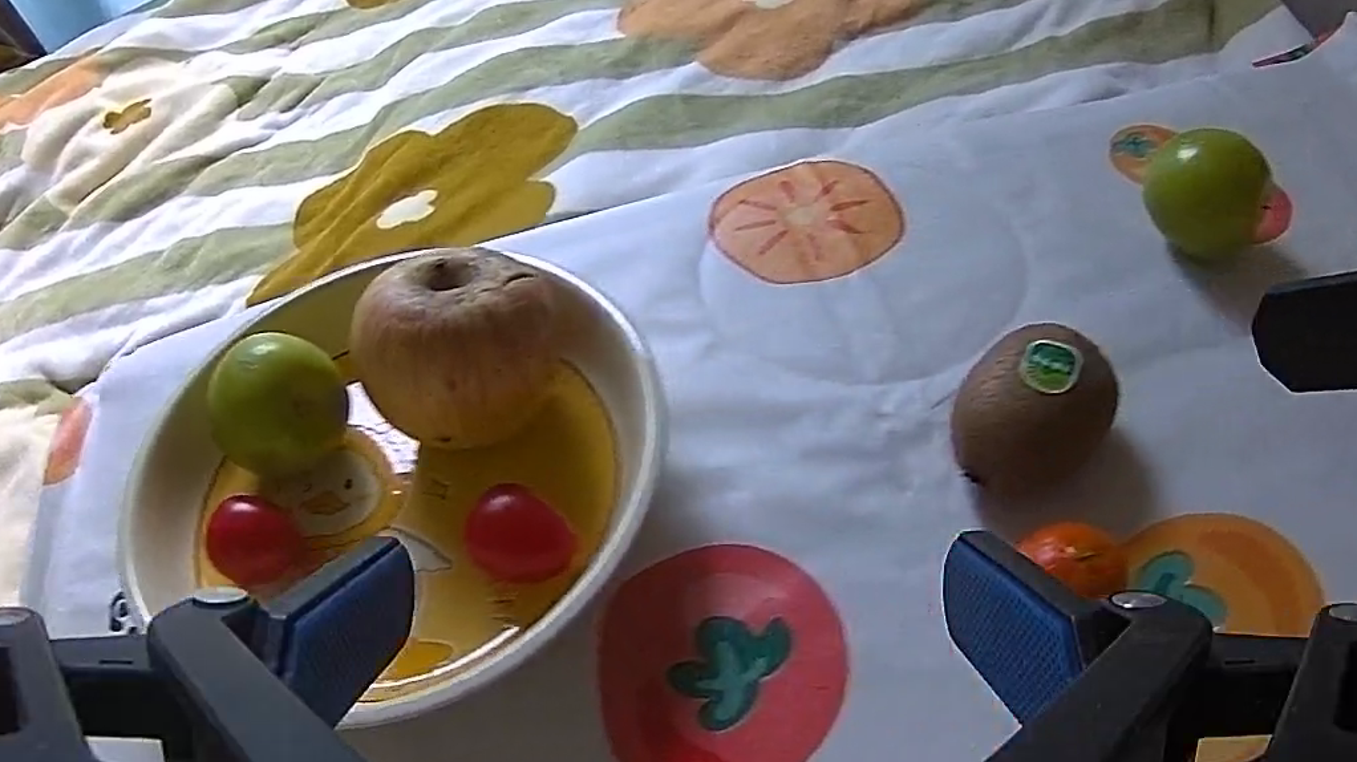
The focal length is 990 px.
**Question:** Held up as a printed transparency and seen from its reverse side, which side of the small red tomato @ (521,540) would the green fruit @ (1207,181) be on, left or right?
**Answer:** left

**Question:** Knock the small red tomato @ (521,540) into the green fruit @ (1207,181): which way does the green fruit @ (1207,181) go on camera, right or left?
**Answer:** right

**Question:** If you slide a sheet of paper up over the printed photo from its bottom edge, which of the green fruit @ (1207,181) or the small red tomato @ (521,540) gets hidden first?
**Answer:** the small red tomato

